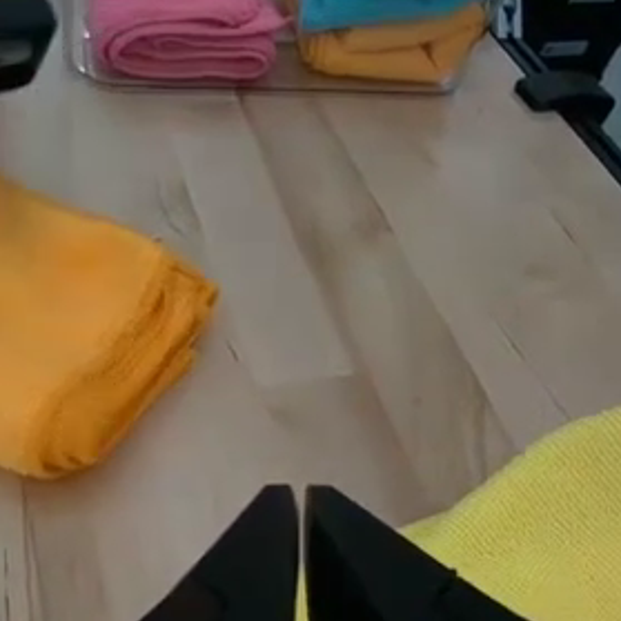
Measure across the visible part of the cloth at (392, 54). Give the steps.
Physical size ≈ 9.2 cm
Edge pixels: (312, 68), (476, 40)
Size in the image = √((476 - 312)² + (68 - 40)²) = 166 px
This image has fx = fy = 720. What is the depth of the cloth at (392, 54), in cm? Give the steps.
Distance = focal length × physical size / size in the image = 720 × 9.2 / 166 = 39.9 cm
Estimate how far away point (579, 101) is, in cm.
44.0
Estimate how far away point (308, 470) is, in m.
0.266
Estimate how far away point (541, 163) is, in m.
0.405
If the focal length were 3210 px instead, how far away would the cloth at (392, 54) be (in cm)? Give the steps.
Distance = focal length × physical size / size in the image = 3210 × 9.2 / 166 = 177.9 cm
